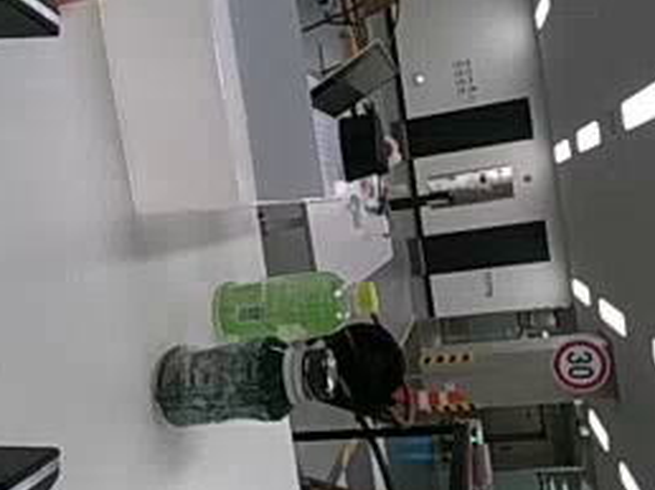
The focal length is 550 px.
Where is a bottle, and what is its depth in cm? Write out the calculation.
Position in the image: (290, 308)
Edges: (213, 318), (377, 297)
Span in the image = sqrt((377 - 213)**2 + (318 - 297)**2) = 165 px
Physical span ~ 15.9 cm
Distance = focal length * physical span / span in the image = 550 * 15.9 / 165 = 53.0 cm
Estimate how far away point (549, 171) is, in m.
7.347
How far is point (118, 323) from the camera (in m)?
0.390
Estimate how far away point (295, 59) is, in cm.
65.2
